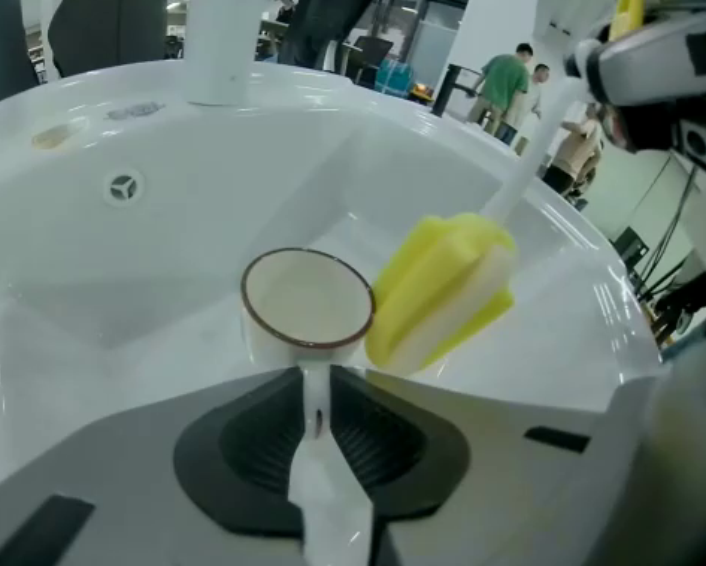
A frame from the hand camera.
**Question:** What's the distance from my viewpoint to pixel (445, 420)?
**Answer:** Its depth is about 6.7 cm.

**Question:** Estimate how far from the lens pixel (294, 427) is.
**Answer:** Close to 9.3 cm.

**Question:** Tell me the distance from the viewpoint to pixel (400, 108).
**Answer:** Estimated at 25.6 cm.

**Question:** camera to pixel (330, 141) distance pls
**Answer:** Roughly 22.2 cm.

**Question:** what is distance of pixel (197, 266) to the camera
**Answer:** Depth: 17.0 cm.

**Question:** For this image, is the camera closer to pixel (142, 347) or not, when compared with pixel (388, 411)?
**Answer:** Nope.

